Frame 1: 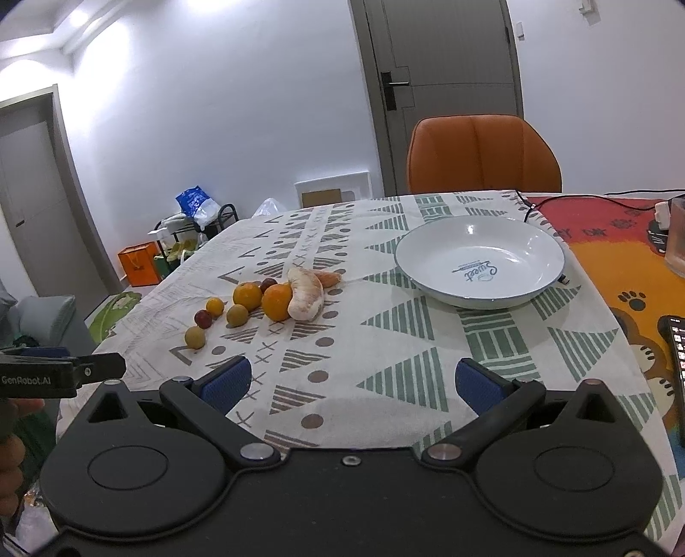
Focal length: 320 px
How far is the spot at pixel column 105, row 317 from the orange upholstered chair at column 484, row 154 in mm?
Around 2749 millimetres
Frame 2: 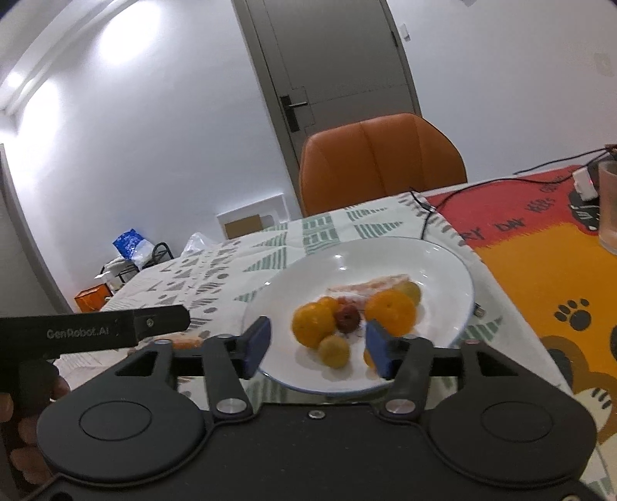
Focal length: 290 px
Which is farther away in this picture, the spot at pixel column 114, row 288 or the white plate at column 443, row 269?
The spot at pixel column 114, row 288
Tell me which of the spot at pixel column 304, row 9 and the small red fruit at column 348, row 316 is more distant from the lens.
The spot at pixel column 304, row 9
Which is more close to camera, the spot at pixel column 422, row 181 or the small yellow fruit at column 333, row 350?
The small yellow fruit at column 333, row 350
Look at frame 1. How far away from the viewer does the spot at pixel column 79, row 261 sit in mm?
Around 2016 millimetres
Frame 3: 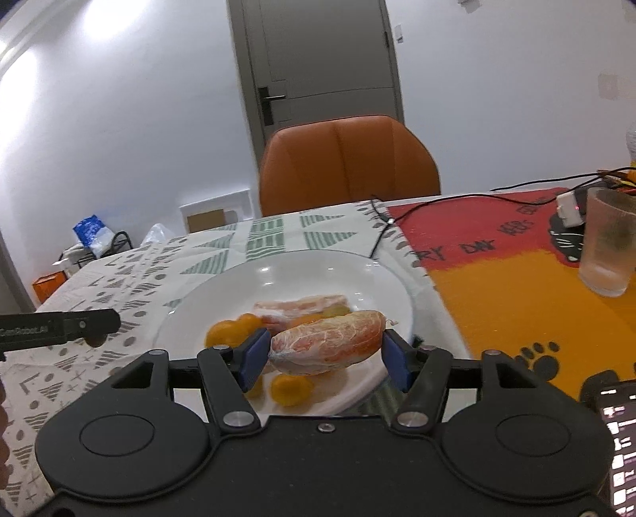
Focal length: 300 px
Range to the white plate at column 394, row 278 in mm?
Around 237 millimetres
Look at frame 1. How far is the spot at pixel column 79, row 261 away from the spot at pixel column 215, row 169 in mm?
Around 1560 millimetres
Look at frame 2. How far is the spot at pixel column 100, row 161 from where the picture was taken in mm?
Around 1601 millimetres
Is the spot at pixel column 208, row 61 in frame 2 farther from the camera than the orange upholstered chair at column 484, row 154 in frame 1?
Yes
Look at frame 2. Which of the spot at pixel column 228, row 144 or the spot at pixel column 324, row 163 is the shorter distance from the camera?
The spot at pixel column 324, row 163
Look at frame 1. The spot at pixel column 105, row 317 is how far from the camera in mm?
Around 2014 millimetres
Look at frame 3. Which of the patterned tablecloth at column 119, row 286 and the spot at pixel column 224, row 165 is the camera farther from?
The spot at pixel column 224, row 165
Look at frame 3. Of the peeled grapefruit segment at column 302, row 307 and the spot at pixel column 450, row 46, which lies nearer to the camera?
The peeled grapefruit segment at column 302, row 307
